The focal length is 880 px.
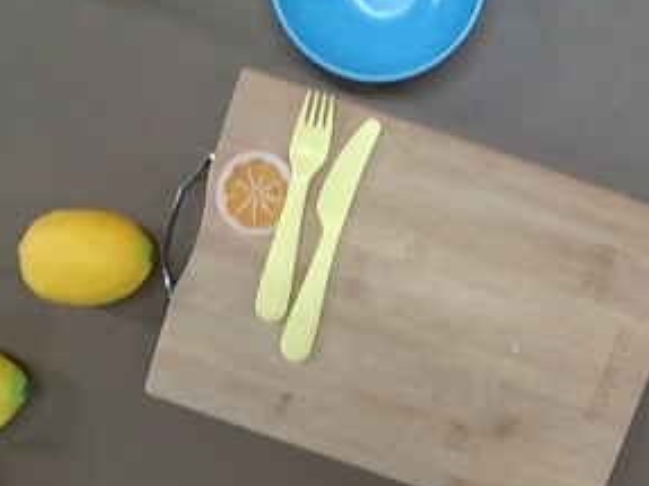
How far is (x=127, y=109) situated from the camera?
2.038 ft

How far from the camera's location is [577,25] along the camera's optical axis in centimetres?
57.5

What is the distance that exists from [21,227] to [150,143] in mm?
112

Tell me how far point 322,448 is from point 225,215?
0.177 metres

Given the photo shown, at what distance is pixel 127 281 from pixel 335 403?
16.4 centimetres

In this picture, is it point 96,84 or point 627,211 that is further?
point 96,84

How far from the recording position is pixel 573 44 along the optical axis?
576mm

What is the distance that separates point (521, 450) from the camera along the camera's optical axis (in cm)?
60.0

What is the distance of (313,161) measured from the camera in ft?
1.938

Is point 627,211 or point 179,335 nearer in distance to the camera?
point 627,211

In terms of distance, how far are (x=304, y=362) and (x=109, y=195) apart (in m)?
0.180

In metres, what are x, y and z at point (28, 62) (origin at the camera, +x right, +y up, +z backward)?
(-0.203, 0.125, -0.627)

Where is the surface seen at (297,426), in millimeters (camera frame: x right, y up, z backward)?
(-18, -129, -620)

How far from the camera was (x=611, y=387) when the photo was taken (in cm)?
58.7

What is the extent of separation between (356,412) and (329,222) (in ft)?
0.442

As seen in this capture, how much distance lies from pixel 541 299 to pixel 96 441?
1.104ft

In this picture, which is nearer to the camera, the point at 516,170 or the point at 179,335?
the point at 516,170

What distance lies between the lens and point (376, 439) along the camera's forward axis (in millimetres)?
613

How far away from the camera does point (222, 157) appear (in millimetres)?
604

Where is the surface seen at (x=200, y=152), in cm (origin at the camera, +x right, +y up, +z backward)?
(-8.5, 6.3, -61.8)

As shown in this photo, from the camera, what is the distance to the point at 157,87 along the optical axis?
61.7 cm
